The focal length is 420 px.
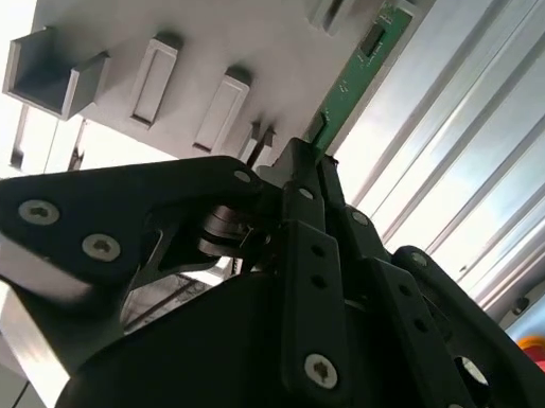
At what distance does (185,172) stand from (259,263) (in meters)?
0.03

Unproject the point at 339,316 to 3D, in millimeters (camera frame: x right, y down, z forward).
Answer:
(13, 21, 79)

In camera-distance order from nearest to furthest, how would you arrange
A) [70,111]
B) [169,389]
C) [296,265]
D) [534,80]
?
[169,389] → [296,265] → [70,111] → [534,80]

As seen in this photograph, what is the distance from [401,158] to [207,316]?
9.94 inches

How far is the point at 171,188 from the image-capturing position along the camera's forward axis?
0.10 m

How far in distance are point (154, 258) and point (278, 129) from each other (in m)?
0.19

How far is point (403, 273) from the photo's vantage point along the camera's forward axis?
4.02 inches

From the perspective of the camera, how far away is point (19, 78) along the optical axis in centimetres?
23.7

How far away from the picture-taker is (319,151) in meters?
0.16

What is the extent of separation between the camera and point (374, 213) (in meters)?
0.33

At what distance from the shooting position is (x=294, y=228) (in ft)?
0.32

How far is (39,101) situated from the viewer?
0.788 ft

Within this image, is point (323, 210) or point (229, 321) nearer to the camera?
point (229, 321)

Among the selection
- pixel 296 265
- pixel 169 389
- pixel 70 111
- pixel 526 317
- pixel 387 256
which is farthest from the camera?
pixel 526 317

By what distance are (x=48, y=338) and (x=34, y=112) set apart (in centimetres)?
27.4

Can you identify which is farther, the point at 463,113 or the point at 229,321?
the point at 463,113

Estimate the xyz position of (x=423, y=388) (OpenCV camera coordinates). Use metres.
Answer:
(0.025, 0.031, 0.070)

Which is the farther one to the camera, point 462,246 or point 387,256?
point 462,246

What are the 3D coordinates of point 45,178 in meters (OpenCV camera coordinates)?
(-0.044, -0.005, 0.082)

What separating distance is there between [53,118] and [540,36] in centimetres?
32.5

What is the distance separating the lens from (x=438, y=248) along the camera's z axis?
34.0cm

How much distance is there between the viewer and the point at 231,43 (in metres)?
0.25

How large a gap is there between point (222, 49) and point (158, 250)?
187mm
